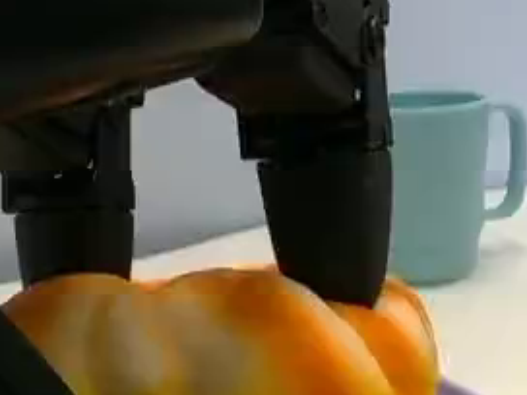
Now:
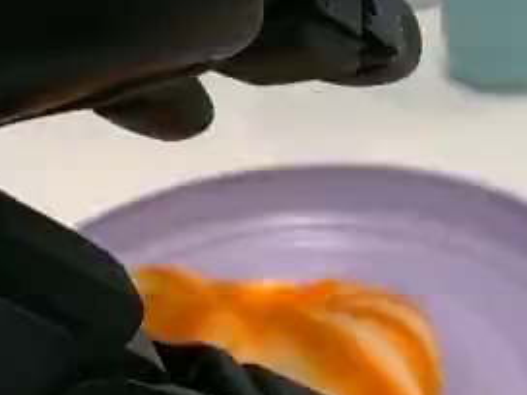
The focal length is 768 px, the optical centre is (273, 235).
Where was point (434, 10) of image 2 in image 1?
hidden
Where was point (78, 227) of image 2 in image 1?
out of view
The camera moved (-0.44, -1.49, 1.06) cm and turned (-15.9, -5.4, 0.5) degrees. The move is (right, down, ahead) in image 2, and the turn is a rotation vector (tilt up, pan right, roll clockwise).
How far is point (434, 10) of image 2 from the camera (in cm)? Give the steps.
Same point in image 1: hidden, so can't triangulate
Depth by eye ≈ 51.9 cm
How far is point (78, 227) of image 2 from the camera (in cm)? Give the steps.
Same point in image 1: out of view, so can't triangulate
Depth by eye ≈ 26.6 cm
